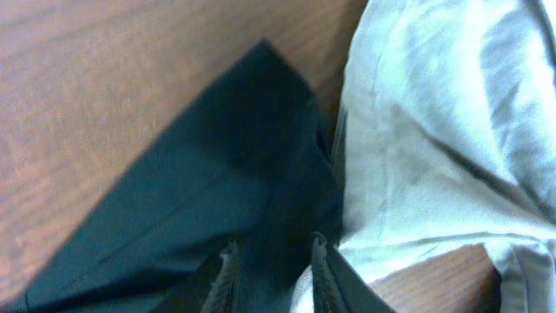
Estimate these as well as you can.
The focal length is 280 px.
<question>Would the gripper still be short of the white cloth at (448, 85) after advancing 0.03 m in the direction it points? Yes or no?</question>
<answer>yes</answer>
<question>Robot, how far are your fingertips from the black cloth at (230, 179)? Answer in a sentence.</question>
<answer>Measured from the fingertips, the black cloth at (230, 179) is 0.070 m away.</answer>
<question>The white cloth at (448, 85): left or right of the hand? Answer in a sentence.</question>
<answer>To bring the tool in line with the white cloth at (448, 85), nudge it right.</answer>
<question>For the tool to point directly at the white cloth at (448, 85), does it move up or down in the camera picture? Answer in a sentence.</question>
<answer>Seen from the hand camera, aiming at the white cloth at (448, 85) calls for a shift up.</answer>
